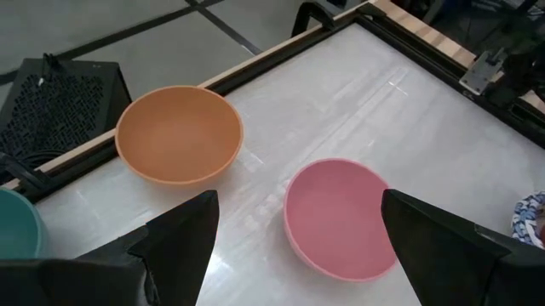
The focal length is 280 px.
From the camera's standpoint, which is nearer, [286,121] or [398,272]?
[398,272]

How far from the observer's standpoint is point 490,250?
6.0 centimetres

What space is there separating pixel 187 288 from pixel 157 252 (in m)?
0.024

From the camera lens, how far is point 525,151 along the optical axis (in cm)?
55.3

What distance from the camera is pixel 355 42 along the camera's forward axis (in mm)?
646

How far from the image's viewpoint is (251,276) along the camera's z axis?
33.2 cm

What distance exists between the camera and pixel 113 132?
0.373 m

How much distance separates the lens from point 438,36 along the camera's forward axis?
2.324ft

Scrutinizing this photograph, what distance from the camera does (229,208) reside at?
37.3cm

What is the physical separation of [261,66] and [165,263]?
485 millimetres

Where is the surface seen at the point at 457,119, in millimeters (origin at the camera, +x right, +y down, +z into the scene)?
(380, -73, 567)

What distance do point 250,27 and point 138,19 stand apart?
65.4 centimetres

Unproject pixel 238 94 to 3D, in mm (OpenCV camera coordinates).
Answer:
(-65, -105, 482)

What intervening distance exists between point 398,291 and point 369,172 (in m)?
0.159

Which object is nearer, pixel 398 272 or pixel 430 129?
pixel 398 272

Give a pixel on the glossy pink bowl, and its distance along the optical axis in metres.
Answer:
(336, 217), 0.373 metres

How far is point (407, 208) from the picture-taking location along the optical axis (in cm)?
8.9
